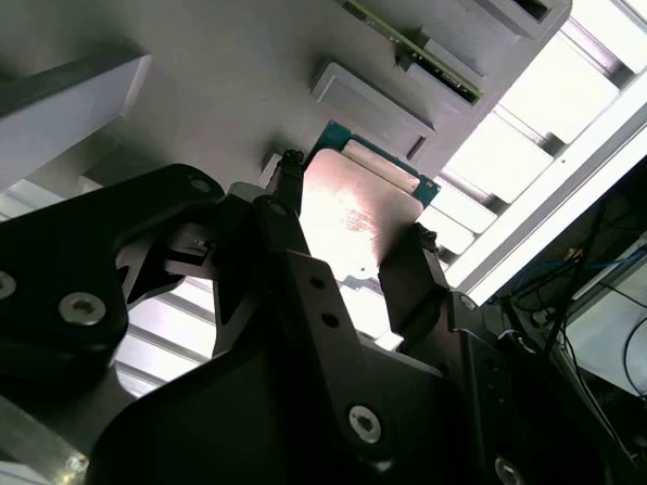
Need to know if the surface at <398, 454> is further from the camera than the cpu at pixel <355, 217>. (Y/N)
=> N
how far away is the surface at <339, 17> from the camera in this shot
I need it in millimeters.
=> The depth is 178 millimeters.
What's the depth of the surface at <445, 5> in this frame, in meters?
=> Close to 0.174 meters.
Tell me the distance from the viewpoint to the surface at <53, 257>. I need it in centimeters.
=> That's 6.9 centimeters.
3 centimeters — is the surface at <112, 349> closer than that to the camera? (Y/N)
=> N
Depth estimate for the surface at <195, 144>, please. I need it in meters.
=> I'd say 0.209 meters.
